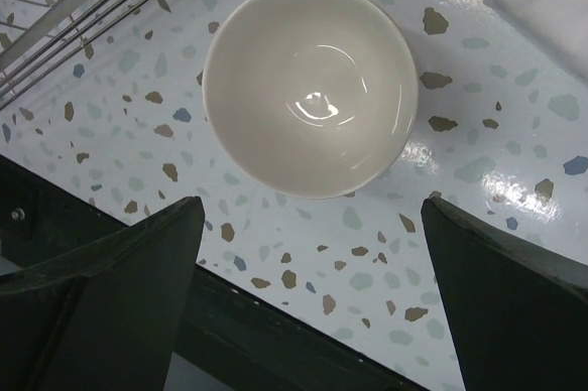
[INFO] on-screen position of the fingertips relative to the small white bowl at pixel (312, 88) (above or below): below
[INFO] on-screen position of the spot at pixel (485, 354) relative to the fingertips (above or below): below
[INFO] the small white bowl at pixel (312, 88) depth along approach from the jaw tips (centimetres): 12.6
